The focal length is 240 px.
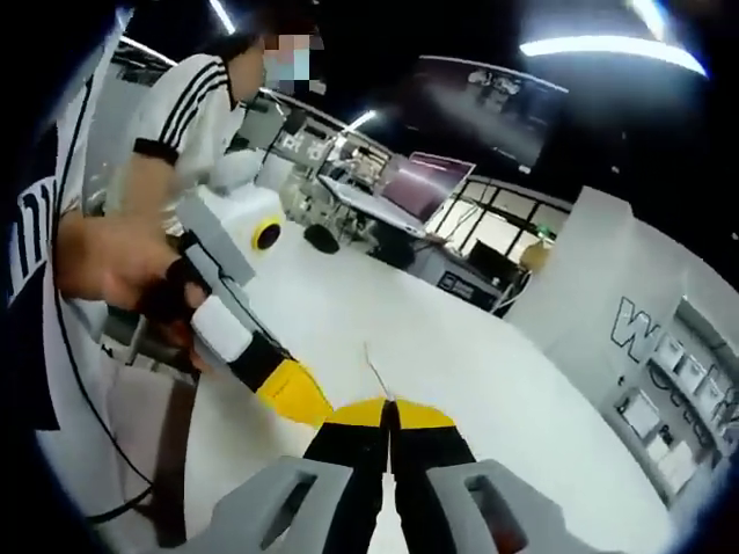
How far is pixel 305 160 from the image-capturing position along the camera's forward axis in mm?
5148

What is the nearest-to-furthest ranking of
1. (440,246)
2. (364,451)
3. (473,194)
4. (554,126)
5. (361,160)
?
(364,451) < (554,126) < (440,246) < (473,194) < (361,160)

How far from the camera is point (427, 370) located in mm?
320

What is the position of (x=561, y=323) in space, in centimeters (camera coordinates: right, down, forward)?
(208.2, 49.1, 203.2)

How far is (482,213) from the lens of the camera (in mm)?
4330

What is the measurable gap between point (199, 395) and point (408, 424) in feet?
0.478

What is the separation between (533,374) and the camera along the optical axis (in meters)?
0.546

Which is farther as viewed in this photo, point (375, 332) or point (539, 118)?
point (539, 118)

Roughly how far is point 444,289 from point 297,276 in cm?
223.1

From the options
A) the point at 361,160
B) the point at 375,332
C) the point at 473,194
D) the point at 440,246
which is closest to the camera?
the point at 375,332

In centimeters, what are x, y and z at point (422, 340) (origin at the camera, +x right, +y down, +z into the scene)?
(8.9, 10.7, 39.8)

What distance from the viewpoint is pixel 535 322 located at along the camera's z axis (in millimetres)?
2282

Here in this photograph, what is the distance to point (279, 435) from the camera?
13.8cm

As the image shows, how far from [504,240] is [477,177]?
1.695 metres

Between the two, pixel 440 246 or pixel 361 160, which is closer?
pixel 440 246

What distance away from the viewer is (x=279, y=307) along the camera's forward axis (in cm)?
27.4

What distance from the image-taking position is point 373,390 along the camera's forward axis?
233 millimetres

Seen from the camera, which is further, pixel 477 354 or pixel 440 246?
pixel 440 246

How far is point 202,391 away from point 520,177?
15.754ft

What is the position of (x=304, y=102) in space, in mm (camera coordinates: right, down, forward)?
(-1544, -3986, 4404)

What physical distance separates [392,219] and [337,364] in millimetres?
436

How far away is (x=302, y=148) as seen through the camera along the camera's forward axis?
16.442 ft

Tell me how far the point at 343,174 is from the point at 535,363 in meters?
5.344
